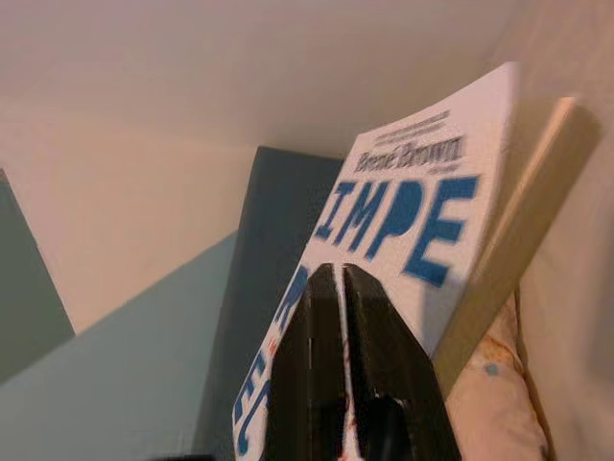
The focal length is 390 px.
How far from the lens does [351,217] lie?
21.2 centimetres

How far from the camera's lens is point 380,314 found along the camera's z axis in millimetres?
84

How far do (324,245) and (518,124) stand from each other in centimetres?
12.5

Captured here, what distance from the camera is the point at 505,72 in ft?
0.46

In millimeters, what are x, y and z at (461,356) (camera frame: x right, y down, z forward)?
(44, 37, 113)

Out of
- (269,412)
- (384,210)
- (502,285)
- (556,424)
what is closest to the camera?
(269,412)

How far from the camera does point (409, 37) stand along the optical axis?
0.86 m

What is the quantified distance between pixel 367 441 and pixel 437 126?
13.7cm

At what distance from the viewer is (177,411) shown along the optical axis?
0.87 metres

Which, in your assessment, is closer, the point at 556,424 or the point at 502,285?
the point at 502,285

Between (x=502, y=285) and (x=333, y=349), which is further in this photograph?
(x=502, y=285)

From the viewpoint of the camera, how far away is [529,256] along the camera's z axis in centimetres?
11.9

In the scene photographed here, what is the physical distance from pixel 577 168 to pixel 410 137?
0.273 ft

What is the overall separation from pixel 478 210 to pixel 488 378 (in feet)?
1.89

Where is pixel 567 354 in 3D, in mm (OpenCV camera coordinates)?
(353, 174, 534)

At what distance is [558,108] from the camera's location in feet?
0.38

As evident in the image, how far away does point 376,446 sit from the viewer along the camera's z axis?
0.07m

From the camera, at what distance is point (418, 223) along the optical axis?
147 mm

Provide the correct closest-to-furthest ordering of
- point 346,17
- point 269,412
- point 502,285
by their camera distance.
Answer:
point 269,412 < point 502,285 < point 346,17

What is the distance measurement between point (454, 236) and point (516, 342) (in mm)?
609

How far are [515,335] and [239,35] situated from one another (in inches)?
31.70

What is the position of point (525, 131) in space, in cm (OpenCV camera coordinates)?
(6.7, -3.0, 12.2)

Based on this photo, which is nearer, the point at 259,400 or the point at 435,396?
the point at 435,396
